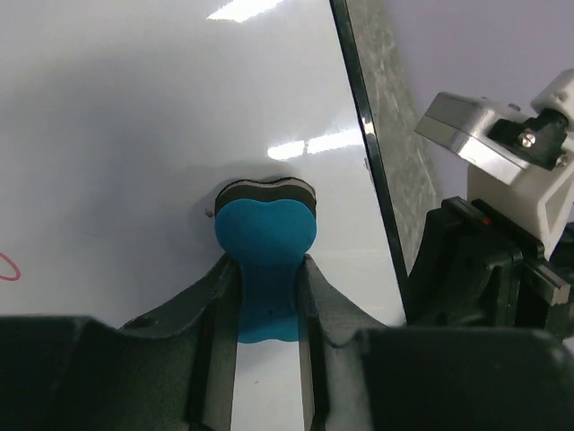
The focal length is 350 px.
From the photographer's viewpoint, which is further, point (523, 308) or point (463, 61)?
point (463, 61)

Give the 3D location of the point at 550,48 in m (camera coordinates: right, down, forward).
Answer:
(0.370, -0.236, 0.486)

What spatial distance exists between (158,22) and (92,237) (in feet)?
0.24

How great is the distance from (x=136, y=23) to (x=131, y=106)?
0.02 meters

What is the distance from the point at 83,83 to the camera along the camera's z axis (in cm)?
10.4

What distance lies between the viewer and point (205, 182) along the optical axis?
0.407 feet

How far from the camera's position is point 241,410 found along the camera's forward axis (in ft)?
0.55

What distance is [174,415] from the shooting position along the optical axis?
0.06m

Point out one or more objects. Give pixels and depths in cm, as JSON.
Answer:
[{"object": "blue eraser", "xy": [266, 224], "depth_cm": 11.9}]

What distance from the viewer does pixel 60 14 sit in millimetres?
96

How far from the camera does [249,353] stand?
0.15 meters

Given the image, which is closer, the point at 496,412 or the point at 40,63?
the point at 496,412

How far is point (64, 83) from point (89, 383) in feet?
0.32

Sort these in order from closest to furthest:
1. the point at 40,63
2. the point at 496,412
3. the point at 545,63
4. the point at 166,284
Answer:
the point at 496,412
the point at 40,63
the point at 166,284
the point at 545,63

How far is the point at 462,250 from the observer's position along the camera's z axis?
16.7 centimetres

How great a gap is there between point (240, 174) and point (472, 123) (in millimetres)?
98

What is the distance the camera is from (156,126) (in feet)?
0.37

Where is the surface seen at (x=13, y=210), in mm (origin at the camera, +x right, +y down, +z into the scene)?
(-90, -2, 115)
